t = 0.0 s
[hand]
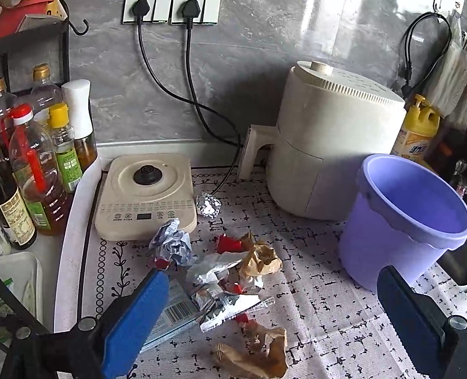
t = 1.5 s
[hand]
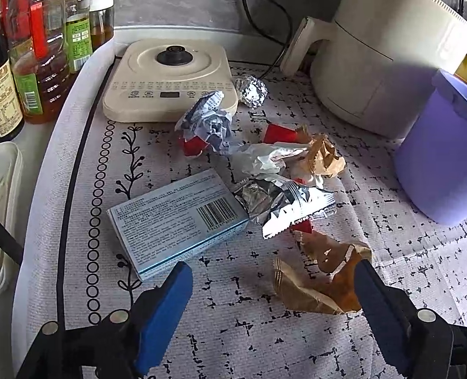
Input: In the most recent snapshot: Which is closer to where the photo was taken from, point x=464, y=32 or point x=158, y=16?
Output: Point x=464, y=32.
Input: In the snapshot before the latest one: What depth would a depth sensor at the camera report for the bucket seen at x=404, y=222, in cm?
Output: 25.2 centimeters.
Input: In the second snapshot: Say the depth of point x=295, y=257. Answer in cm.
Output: 23.0 centimeters.
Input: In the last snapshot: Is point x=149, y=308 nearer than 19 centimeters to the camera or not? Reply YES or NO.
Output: YES.
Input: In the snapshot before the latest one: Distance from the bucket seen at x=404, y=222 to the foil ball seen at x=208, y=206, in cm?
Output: 29.7 centimeters.
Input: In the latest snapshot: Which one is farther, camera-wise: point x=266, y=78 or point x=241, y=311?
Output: Point x=266, y=78.
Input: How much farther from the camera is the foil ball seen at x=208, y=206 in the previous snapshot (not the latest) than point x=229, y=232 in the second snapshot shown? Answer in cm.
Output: 21.6 centimeters.
